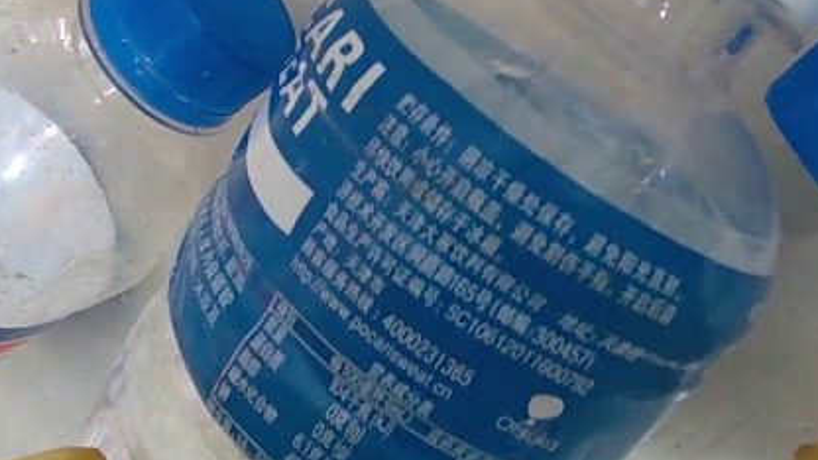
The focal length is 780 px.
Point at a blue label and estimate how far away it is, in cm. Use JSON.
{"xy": [423, 325], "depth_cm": 7.3}
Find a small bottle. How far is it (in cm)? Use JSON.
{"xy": [22, 156], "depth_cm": 12.9}
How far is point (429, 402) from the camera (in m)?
0.07
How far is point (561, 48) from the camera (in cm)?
8.0
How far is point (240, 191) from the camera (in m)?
0.08
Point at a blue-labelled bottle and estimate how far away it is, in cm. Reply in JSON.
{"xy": [484, 234], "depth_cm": 7.1}
